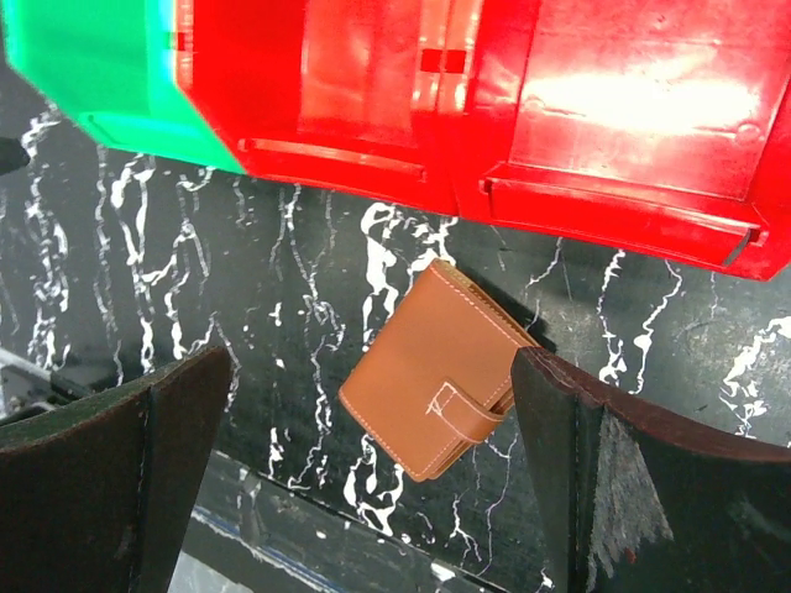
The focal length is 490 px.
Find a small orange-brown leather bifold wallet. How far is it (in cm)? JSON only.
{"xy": [429, 392], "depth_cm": 25.5}
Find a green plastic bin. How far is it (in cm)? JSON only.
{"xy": [100, 56], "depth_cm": 27.9}
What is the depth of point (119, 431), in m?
0.086
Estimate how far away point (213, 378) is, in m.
0.133
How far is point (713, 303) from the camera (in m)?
0.209
